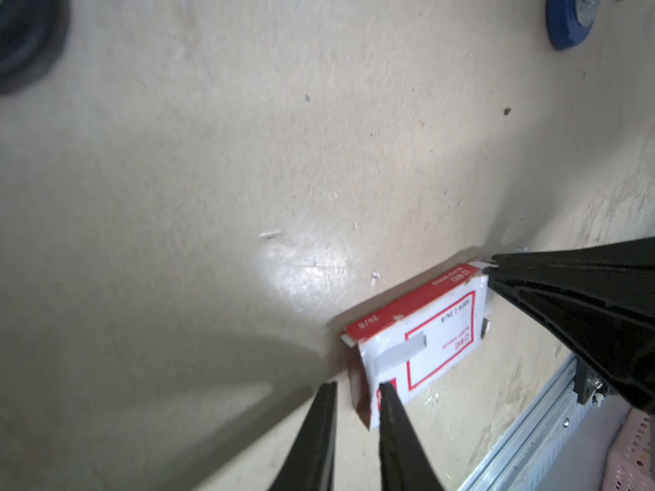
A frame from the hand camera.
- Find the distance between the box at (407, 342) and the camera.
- 108 mm.
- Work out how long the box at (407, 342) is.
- 76 mm.
